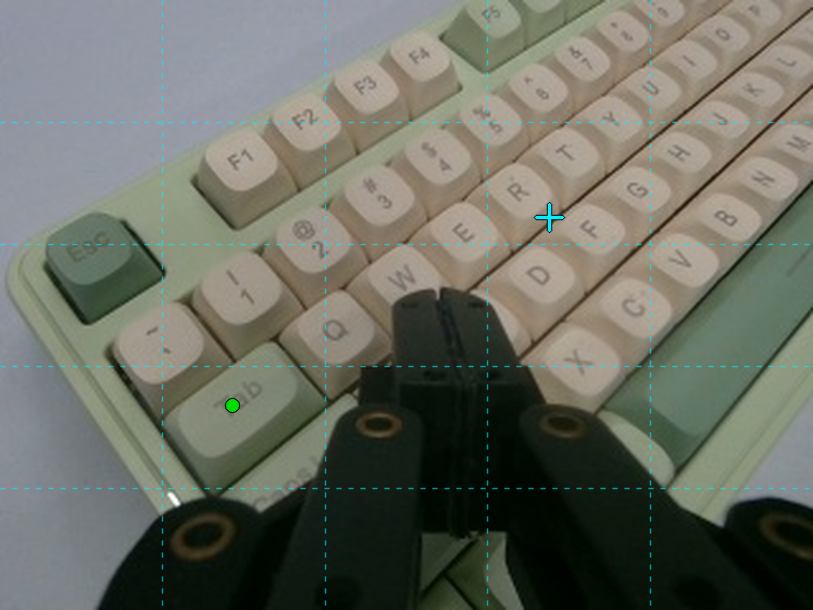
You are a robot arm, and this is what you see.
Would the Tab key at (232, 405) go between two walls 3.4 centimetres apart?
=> Yes
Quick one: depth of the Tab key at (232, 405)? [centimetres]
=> I'd estimate 10.0 centimetres.
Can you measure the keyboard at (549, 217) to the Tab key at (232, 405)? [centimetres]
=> They're about 8.2 centimetres apart.
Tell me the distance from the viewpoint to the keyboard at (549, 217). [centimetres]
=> Approximately 12.8 centimetres.
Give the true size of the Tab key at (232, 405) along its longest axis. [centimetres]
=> 2.5 centimetres end to end.
